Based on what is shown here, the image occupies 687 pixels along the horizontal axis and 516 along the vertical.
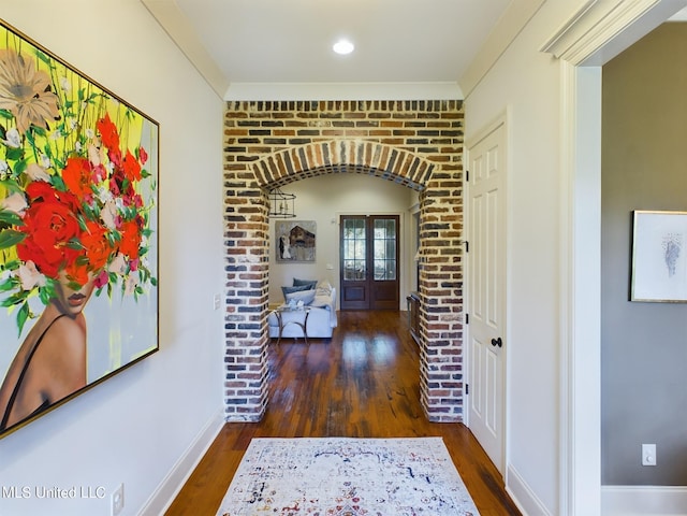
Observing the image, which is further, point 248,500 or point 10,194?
point 248,500

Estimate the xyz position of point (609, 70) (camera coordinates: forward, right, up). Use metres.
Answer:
(1.73, 1.42, 1.00)

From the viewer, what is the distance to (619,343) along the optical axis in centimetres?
175

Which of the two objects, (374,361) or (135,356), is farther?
(374,361)

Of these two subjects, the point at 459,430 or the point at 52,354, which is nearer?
the point at 52,354

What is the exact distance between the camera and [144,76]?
1645 mm

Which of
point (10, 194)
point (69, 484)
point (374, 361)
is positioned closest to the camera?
point (10, 194)

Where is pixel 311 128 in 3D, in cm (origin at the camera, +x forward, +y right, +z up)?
(275, -27, 110)

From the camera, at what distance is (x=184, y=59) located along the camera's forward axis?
205cm

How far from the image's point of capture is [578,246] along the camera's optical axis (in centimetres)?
142

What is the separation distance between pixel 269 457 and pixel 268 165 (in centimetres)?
226

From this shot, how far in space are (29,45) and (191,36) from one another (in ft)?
4.27

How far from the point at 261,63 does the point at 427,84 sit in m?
1.34

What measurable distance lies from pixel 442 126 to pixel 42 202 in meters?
2.67

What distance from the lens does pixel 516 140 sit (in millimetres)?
1923

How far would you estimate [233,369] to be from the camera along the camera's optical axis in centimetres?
278

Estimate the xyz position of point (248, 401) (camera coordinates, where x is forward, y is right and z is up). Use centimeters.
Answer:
(279, -82, -124)

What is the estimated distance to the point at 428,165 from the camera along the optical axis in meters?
2.76

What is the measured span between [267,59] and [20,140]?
183cm

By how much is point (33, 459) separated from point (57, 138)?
1.04 m

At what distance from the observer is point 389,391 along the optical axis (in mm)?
3365

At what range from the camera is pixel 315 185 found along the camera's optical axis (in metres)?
7.89

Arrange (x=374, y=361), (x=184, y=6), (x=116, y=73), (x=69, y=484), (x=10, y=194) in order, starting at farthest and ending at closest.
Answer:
(x=374, y=361) → (x=184, y=6) → (x=116, y=73) → (x=69, y=484) → (x=10, y=194)
